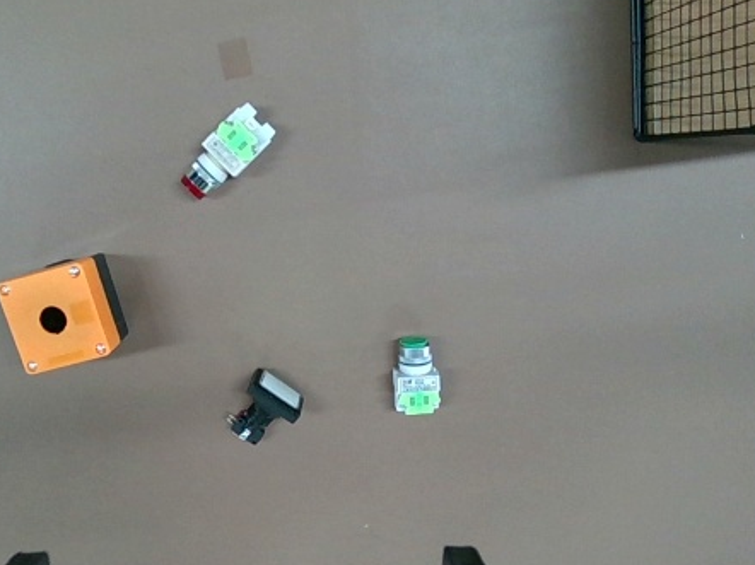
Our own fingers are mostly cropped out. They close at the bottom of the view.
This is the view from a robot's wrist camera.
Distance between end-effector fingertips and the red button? Estimated at 0.413 m.
